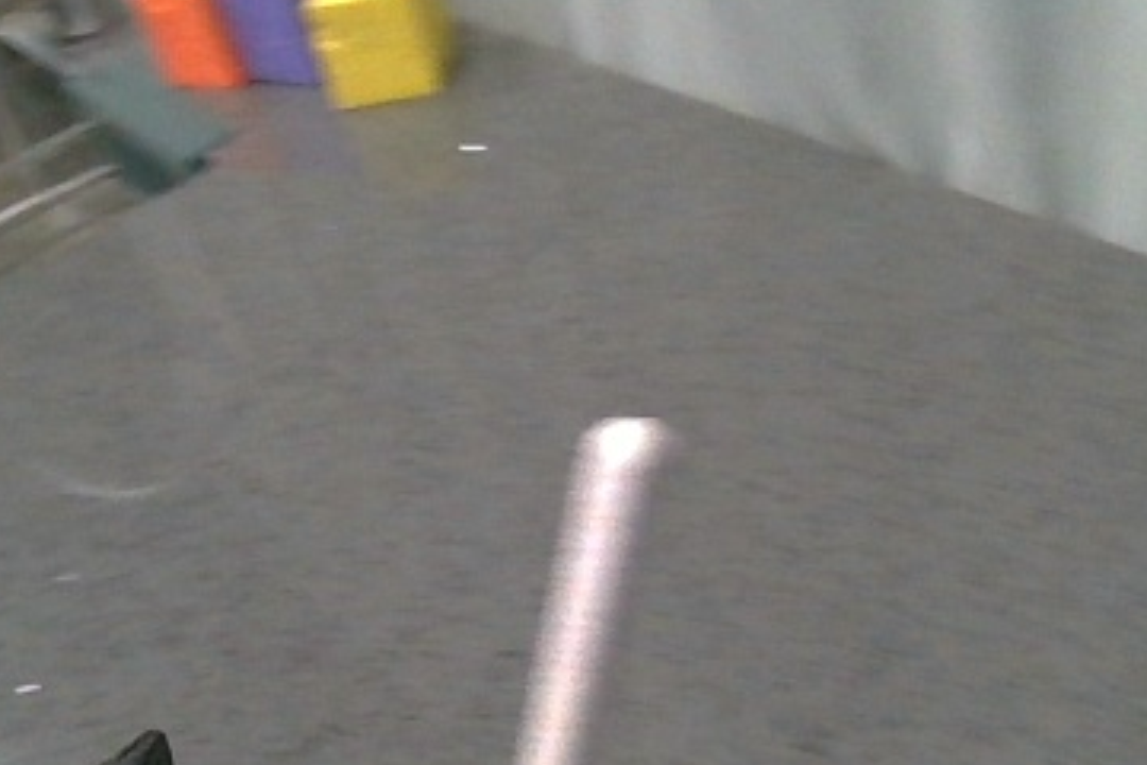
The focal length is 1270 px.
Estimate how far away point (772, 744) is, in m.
0.347
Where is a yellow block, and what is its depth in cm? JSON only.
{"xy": [380, 30], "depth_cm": 68.0}
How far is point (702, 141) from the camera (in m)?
0.600
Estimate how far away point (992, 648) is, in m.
0.354
